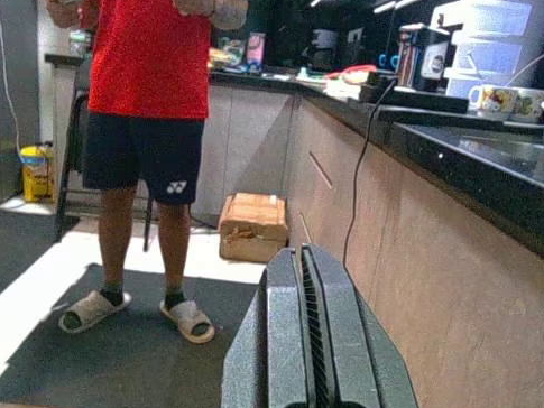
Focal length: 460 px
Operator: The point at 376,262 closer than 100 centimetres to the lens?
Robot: Yes.
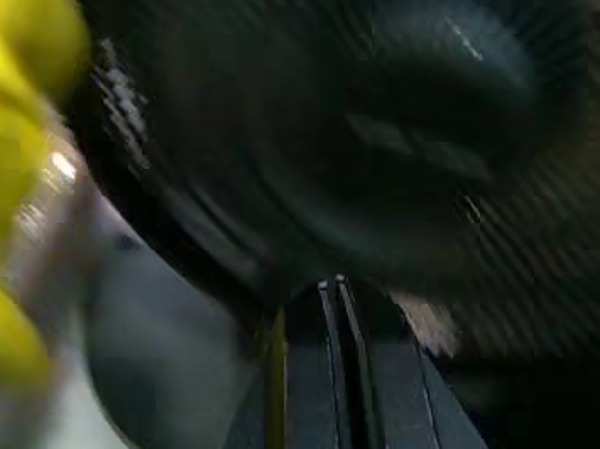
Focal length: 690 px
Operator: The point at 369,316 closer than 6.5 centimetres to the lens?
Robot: No.
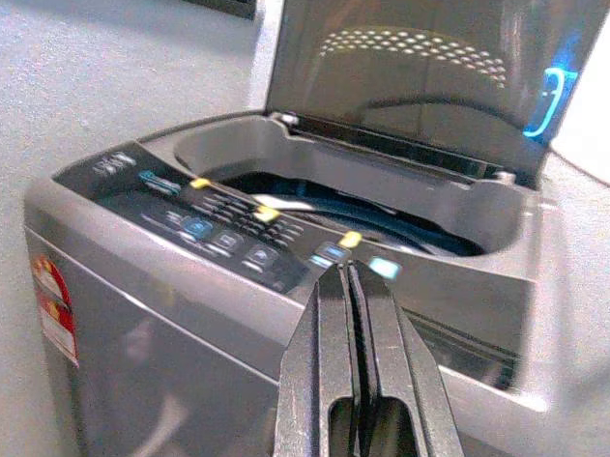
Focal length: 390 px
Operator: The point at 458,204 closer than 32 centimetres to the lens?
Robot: No.
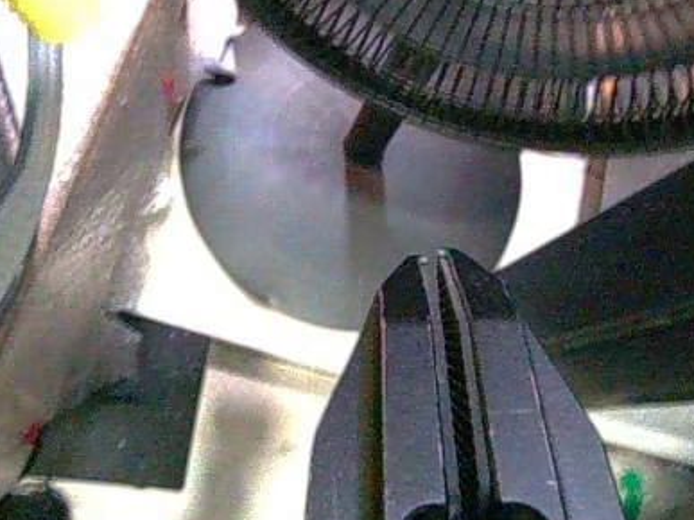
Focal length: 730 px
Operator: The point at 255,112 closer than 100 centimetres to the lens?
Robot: Yes.
